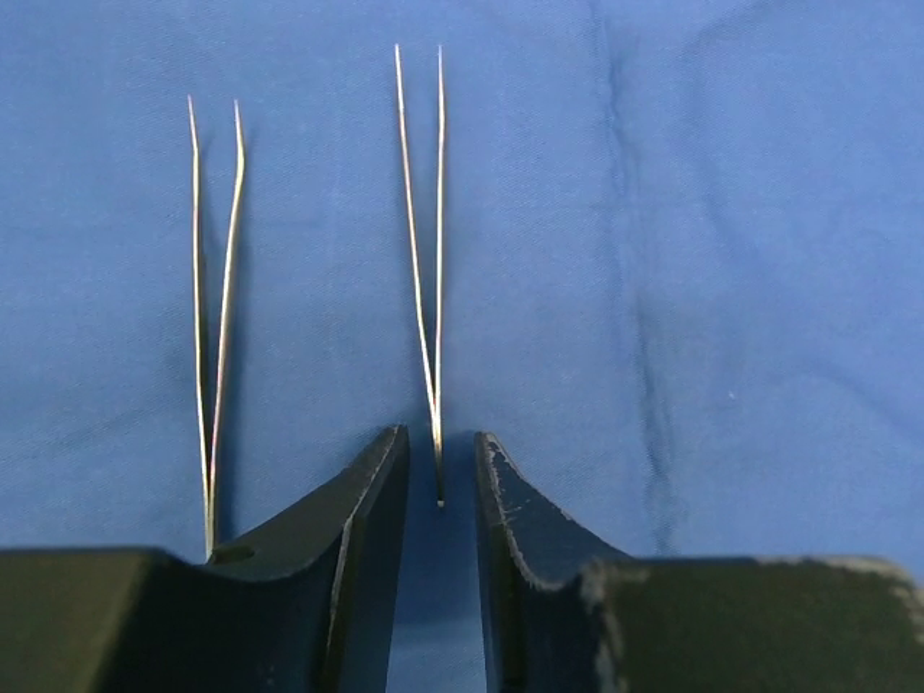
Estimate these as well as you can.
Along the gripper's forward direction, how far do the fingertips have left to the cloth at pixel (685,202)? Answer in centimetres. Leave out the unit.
5.9
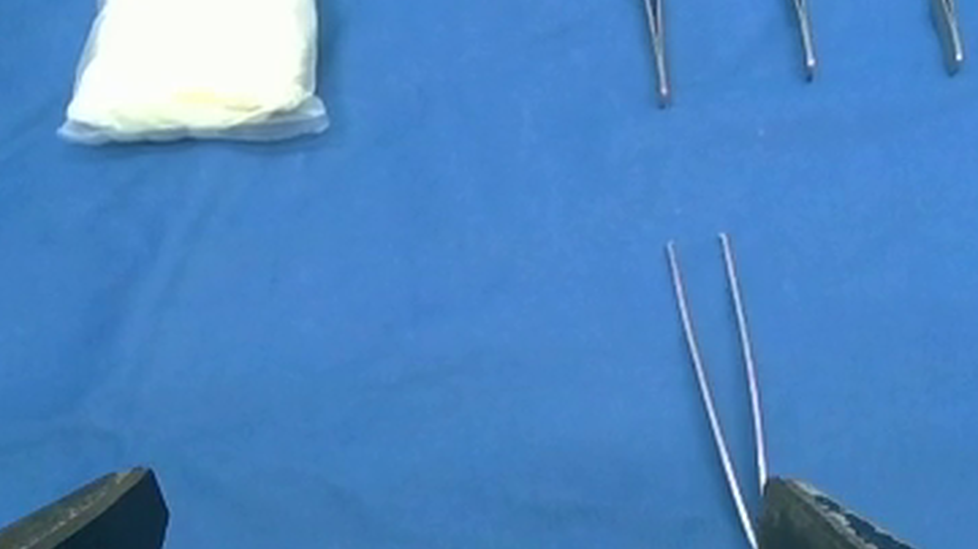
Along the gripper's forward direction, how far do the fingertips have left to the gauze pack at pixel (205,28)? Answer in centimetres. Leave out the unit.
23.4
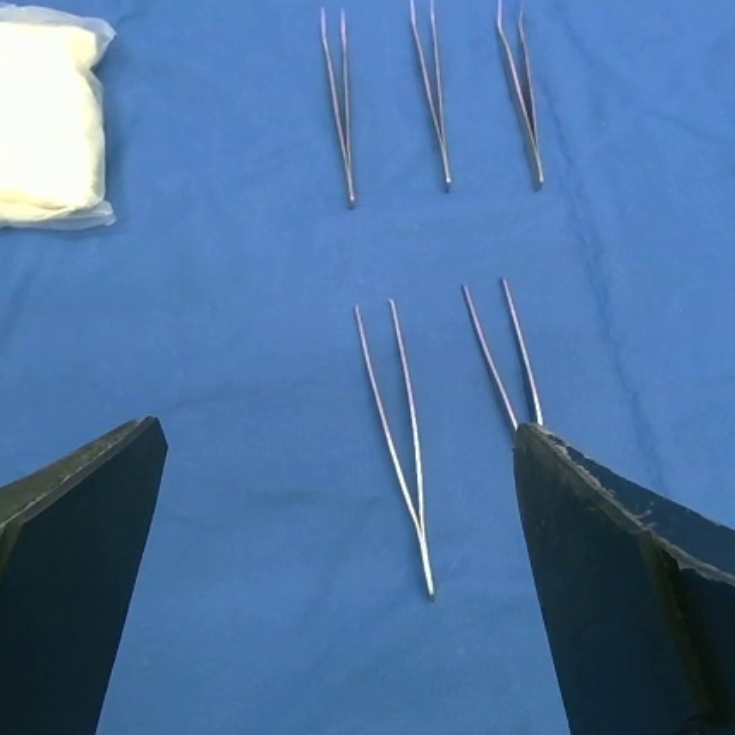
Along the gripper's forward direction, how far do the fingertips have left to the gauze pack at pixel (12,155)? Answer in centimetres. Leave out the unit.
18.2
